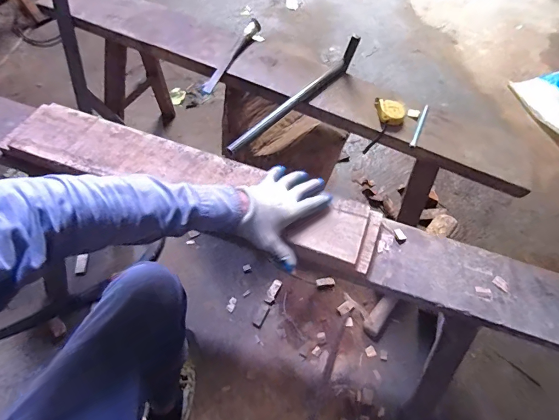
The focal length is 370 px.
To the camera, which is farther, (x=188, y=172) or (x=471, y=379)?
(x=471, y=379)

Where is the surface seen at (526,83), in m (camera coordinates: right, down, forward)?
(1.094, -0.559, 1.628)

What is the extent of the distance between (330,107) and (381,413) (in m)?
0.75

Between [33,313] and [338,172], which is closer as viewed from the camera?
[33,313]

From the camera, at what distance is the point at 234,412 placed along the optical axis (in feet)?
2.95

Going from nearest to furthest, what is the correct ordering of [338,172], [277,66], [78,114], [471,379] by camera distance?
[78,114] < [277,66] < [471,379] < [338,172]

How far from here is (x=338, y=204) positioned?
0.63 metres

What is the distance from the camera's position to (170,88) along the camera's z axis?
149.3 cm

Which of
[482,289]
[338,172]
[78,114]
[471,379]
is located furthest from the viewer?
[338,172]

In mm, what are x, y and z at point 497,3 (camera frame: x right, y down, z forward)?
(1196, -1131, 2024)

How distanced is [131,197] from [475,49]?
1.91 meters

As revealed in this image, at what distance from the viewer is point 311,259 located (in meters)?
1.12

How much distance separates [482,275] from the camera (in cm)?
62.2

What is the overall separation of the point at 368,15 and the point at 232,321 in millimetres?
1703

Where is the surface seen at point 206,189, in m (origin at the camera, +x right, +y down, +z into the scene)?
(-0.099, -0.027, 0.509)

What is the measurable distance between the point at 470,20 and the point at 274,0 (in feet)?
3.39

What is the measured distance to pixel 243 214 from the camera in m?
0.53

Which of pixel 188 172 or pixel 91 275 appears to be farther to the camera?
pixel 91 275

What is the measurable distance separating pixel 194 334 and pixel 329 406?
15.37 inches

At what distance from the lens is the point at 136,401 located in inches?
20.52

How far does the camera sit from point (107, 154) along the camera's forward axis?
2.180ft

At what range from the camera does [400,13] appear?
195.5 cm

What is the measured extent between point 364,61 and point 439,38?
479 mm
